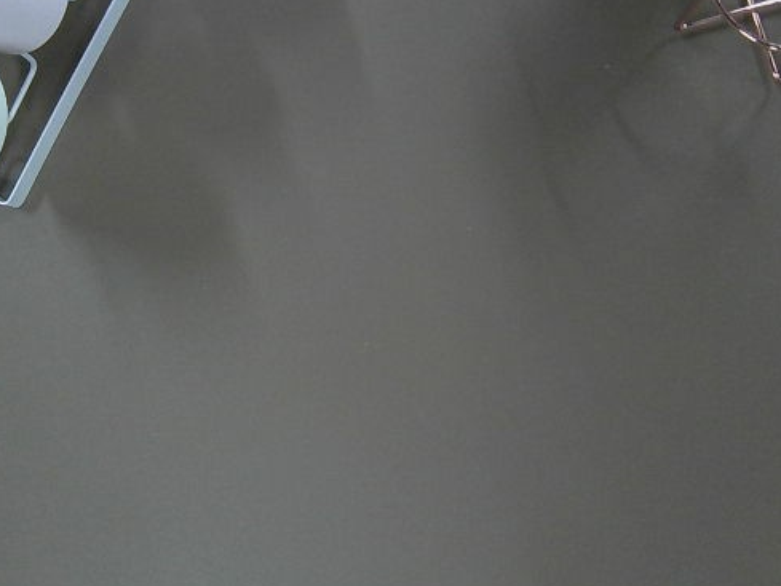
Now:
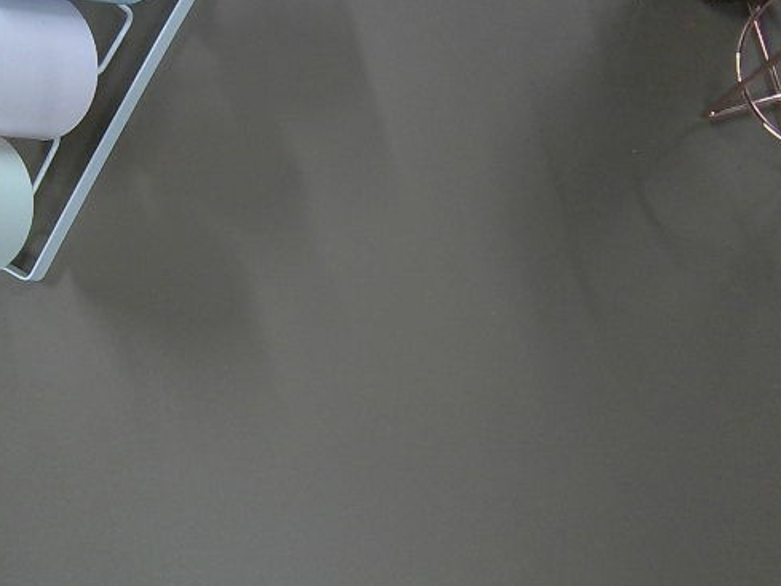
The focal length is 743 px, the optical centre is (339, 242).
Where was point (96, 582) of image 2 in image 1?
[78, 502]
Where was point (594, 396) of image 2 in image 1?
[569, 308]
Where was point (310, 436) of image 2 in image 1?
[289, 354]
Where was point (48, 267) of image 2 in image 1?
[27, 194]
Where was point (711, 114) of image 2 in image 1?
[683, 26]
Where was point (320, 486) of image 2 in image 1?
[298, 403]
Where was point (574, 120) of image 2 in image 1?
[548, 36]
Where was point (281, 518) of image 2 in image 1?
[261, 435]
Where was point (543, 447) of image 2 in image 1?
[519, 360]
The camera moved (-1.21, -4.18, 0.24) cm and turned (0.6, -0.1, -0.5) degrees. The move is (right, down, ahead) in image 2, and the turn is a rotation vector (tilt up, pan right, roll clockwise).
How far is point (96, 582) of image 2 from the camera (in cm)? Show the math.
Same point in image 1: (78, 502)
Lens distortion: small
Corrected for the turn = (78, 502) rotated by (-0.6, 0.1, 0.5) degrees = (76, 508)
Shift in y = 508 - 582 = -74 px
Pixels from centre = 508 - 242 = 266 px
Depth = (focal length * move down - pixels from centre * move ahead) / shift = (743 * (-4.18) - 266 * 0.24) / (-74) = (-3105.74 - 63.84) / (-74) = -3169.58 / (-74) = 42.8 cm
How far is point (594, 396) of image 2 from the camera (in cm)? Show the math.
Same point in image 1: (569, 308)
Lens distortion: small
Corrected for the turn = (569, 308) rotated by (-0.6, 0.1, 0.5) degrees = (570, 318)
Shift in y = 318 - 396 = -78 px
Pixels from centre = 318 - 242 = 76 px
Depth = (focal length * move down - pixels from centre * move ahead) / shift = (743 * (-4.18) - 76 * 0.24) / (-78) = (-3105.74 - 18.24) / (-78) = -3123.98 / (-78) = 40.1 cm
